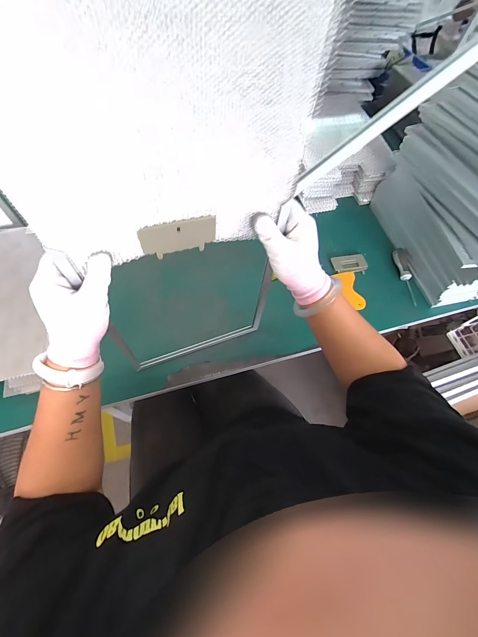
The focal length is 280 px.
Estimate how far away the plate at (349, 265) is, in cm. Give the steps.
Edge pixels: (331, 263), (367, 263)
Physical size ≈ 9.1 cm
Size in pixels = 367 - 331 = 36 px
Distance from the camera = focal length × physical size / size in pixels = 280 × 9.1 / 36 = 70.8 cm
